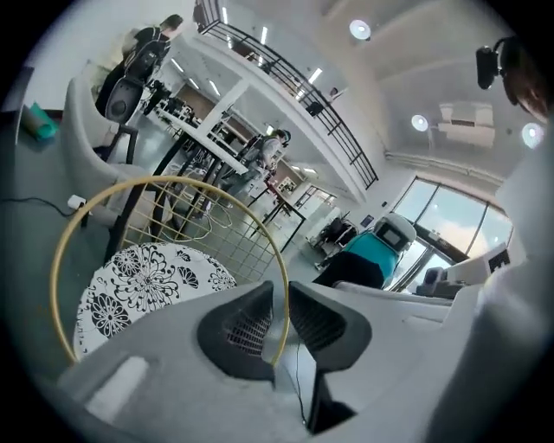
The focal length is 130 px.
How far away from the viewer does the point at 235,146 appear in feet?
9.874

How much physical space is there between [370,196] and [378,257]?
172.88 inches

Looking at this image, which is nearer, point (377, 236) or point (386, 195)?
point (377, 236)

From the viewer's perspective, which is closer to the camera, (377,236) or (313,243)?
(377,236)

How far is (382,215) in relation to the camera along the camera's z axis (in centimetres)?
352.5

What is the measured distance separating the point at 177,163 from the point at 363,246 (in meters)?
2.769

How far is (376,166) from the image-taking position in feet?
13.708

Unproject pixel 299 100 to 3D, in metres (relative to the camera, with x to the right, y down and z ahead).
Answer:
(0.600, -3.369, 2.958)

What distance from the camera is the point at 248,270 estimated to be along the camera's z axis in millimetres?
1259

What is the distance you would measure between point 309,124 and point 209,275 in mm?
3928

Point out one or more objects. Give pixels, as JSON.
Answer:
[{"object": "cushion", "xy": [143, 278]}]

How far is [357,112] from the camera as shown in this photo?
10.743 feet

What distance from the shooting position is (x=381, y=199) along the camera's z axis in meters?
3.793

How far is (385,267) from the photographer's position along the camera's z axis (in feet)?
2.569

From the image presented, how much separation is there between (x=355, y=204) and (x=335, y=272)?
173.69 inches

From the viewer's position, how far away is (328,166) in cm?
383.8

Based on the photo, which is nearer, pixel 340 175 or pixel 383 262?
pixel 383 262

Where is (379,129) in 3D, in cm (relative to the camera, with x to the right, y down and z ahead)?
(371.5, -330.8, 355.2)
